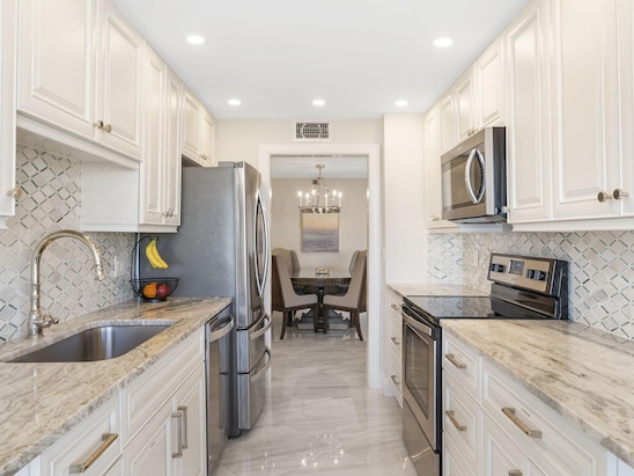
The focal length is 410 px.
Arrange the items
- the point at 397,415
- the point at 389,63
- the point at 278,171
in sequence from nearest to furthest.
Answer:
the point at 389,63, the point at 397,415, the point at 278,171

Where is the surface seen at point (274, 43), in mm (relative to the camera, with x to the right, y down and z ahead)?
(-230, -1059, 2256)

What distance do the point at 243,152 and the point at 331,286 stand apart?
9.08ft

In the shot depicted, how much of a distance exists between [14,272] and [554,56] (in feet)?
7.47

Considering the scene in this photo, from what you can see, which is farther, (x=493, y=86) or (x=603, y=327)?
(x=493, y=86)

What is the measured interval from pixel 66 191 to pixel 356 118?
95.5 inches

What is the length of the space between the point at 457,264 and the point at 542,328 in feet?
5.79

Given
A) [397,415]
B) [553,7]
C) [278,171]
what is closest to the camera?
[553,7]

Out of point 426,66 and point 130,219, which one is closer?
point 130,219

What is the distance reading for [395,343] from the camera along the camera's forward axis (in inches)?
124

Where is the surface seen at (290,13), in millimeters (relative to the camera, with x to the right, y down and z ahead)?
(-124, -1064, 1963)

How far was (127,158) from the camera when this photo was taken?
6.62 feet

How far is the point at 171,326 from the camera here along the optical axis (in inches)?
74.3

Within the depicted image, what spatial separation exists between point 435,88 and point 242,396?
249 centimetres

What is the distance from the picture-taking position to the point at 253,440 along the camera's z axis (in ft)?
8.86

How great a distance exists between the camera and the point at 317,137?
144 inches

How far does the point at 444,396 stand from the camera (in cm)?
193

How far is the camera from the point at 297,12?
1.95 meters

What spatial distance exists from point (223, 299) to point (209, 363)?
18.6 inches

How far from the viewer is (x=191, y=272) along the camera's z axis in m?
2.67

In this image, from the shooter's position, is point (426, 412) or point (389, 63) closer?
point (426, 412)

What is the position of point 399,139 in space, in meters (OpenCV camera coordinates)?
(0.70, -0.83, 3.50)

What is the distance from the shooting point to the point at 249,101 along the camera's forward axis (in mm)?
3175
